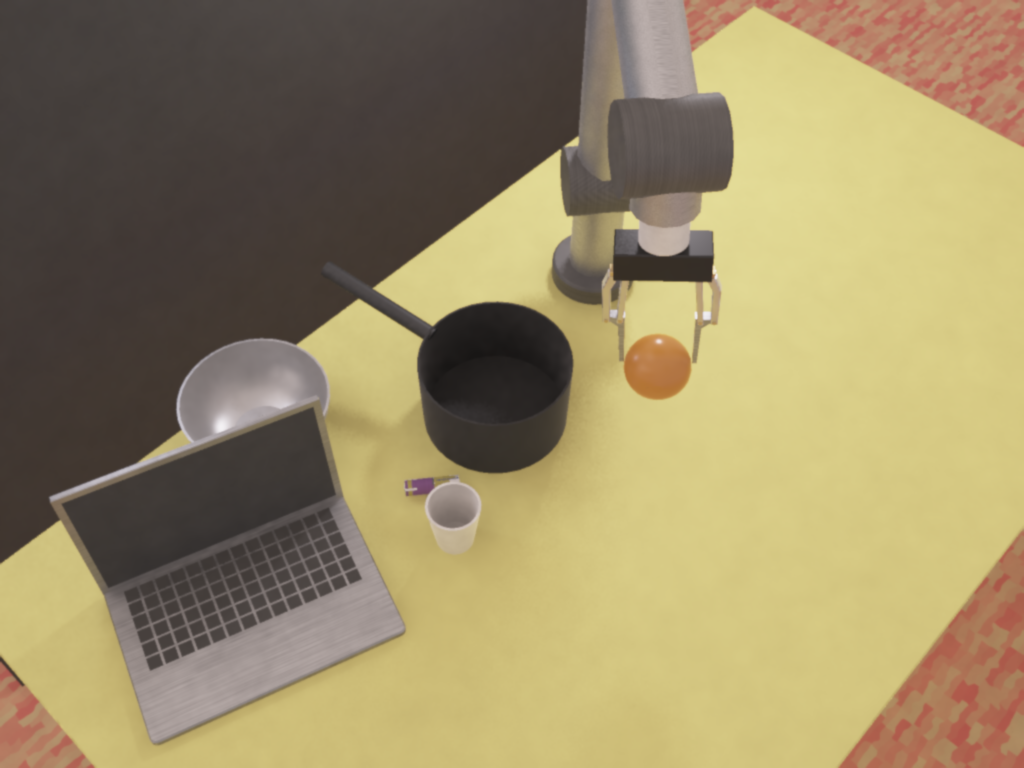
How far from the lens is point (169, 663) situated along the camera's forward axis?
52.60 inches

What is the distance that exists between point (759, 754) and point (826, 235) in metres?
0.82

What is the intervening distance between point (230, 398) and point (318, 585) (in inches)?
12.22

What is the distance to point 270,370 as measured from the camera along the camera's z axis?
1.56m

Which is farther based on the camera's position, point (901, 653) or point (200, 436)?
point (200, 436)

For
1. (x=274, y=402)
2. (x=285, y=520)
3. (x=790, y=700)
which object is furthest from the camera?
(x=274, y=402)

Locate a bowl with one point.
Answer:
(247,385)

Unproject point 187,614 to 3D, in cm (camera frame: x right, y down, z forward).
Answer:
(-38.5, 27.4, 137.1)

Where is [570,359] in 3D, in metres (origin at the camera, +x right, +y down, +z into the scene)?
(0.075, -0.031, 1.479)

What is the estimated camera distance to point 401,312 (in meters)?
1.51

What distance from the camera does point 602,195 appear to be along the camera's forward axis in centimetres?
152.0

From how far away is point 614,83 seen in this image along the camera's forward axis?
1389 mm

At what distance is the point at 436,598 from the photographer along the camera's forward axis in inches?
55.14

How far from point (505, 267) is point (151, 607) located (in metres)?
0.70

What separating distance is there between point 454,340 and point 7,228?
0.60 meters

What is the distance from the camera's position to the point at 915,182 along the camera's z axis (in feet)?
6.02

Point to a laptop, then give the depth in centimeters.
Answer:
(230, 568), 140.8 centimeters

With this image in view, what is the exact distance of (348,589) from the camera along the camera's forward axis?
54.86 inches

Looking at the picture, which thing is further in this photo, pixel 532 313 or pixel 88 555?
pixel 532 313
